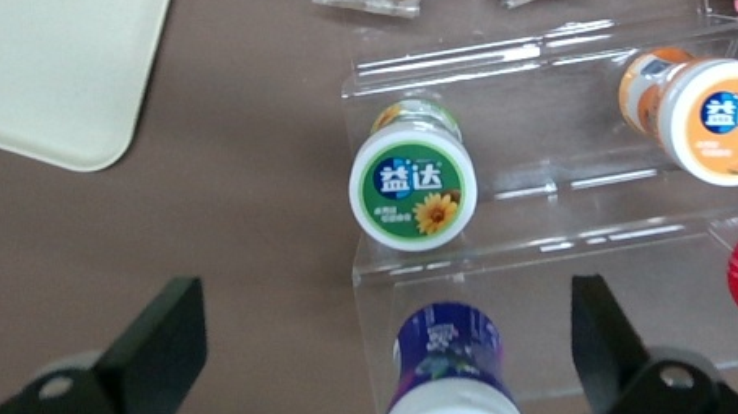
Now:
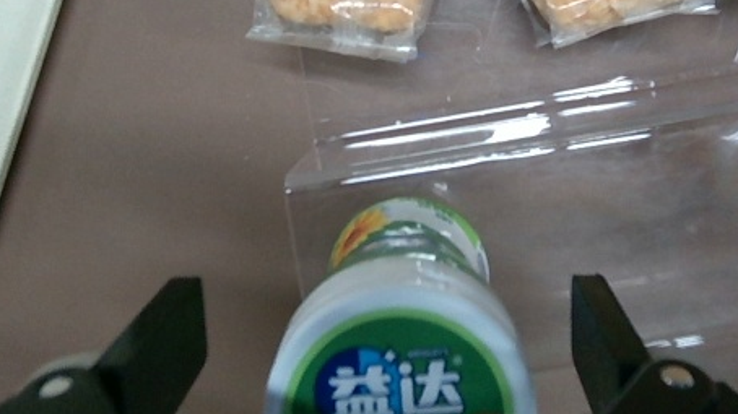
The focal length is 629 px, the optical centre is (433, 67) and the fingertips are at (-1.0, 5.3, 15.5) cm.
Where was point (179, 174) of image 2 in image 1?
[260, 90]
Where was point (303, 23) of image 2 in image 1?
out of view
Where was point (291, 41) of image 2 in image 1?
[339, 4]
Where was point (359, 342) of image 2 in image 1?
[393, 155]
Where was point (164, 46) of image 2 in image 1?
[248, 5]
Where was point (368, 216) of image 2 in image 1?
[392, 109]
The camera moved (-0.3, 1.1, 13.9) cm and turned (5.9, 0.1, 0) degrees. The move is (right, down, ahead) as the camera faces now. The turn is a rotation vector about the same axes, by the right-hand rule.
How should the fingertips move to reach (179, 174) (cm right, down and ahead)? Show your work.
Match in image 1: (260, 90)
Lens distortion: small
With the camera's turn undone = (260, 90) rotated by (-5.9, -0.1, 0) degrees = (257, 155)
Shift in x = 257 - 179 = 78 px
Pixels from centre = 257 - 433 = -176 px
Depth = (focal length * move right - pixels from centre * move ahead) / shift = (629 * (-0.3) - (-176) * 13.9) / 78 = (-188.7 - (-2446.4)) / 78 = 2257.7 / 78 = 28.9 cm
Right of the camera = (x - centre x) * depth / focal length = (179 - 433) * 28.9 / 629 = -11.7 cm
Down from the camera = (y - centre y) * depth / focal length = (174 - 67) * 28.9 / 629 = 4.9 cm
From the fingertips = (right, down, depth) - fingertips = (-11.7, 4.9, 28.9) - (-1.0, 5.3, 15.5) = (-10.7, -0.4, 13.4) cm
Between the fingers? no
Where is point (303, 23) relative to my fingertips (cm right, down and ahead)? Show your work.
Match in image 1: out of view, so can't triangulate
Depth by eye: about 23.8 cm
Right of the camera = (x - centre x) * depth / focal length = (303 - 433) * 23.8 / 629 = -4.9 cm
Down from the camera = (y - centre y) * depth / focal length = (23 - 67) * 23.8 / 629 = -1.7 cm
From the fingertips = (right, down, depth) - fingertips = (-4.9, -1.7, 23.8) - (-1.0, 5.3, 15.5) = (-3.9, -7.0, 8.3) cm
Between the fingers? no
